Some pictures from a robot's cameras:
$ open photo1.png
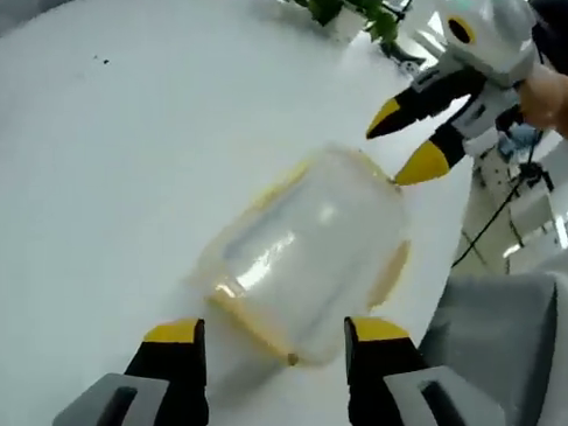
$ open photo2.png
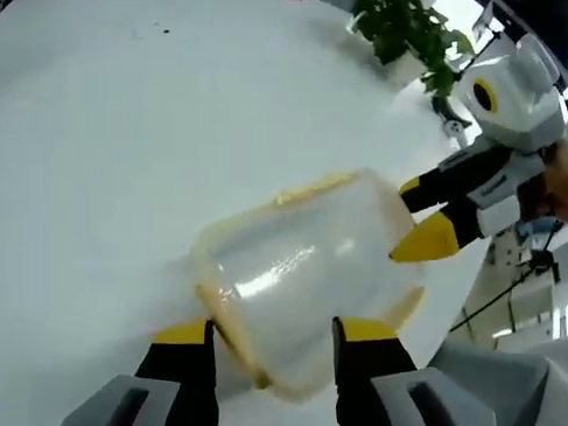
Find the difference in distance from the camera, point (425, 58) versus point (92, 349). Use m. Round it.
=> About 0.36 metres.
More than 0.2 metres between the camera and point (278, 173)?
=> Yes.
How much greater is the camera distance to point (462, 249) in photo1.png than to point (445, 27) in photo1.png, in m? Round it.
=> About 1.46 metres.
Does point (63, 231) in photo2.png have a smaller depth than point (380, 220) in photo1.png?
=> Yes.
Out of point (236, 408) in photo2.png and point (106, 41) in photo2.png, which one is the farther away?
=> Point (106, 41) in photo2.png.
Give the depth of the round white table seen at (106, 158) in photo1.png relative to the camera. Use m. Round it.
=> About 0.20 metres.
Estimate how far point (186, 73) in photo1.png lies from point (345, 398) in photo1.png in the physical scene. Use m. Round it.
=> About 0.44 metres.
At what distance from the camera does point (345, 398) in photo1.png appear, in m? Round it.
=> About 0.18 metres.
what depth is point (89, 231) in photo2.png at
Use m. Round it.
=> About 0.15 metres.
